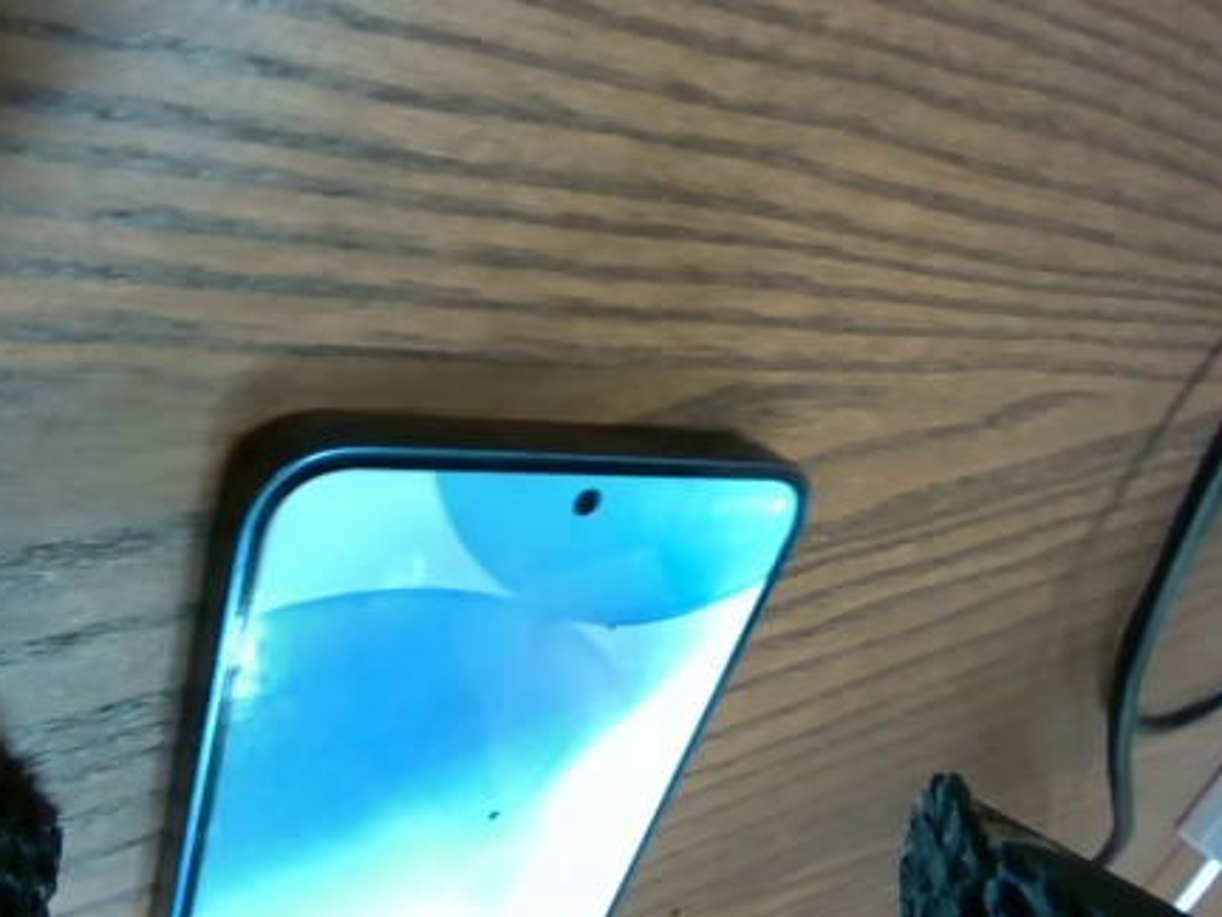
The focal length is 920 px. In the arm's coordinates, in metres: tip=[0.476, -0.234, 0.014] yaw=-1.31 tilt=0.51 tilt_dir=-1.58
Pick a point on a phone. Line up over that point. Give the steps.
Phone: at (490, 581)
Where the gripper would land: (409, 732)
Gap right in the image ≈ 0.010 m
Gap up in the image ≈ 0.019 m
Image right, in the arm's axes = (cos(yaw), sin(yaw)) = (cos(-1.31), sin(-1.31)) = (0.258, -0.966)
Image up, in the arm's axes = (-sin(yaw), cos(yaw)) = (0.966, 0.258)
Move = gap right × image right + gap up × image up = 0.010 × (0.258, -0.966) + 0.019 × (0.966, 0.258) = (0.021, -0.005) m
New position = tip + move = (0.476, -0.234) + (0.021, -0.005) = (0.497, -0.239) m
Length of the move = √(0.021² + (-0.005)²) = 0.022 m
Already lined up (within 0.02 m)? 0.022 ≥ 0.02, so no
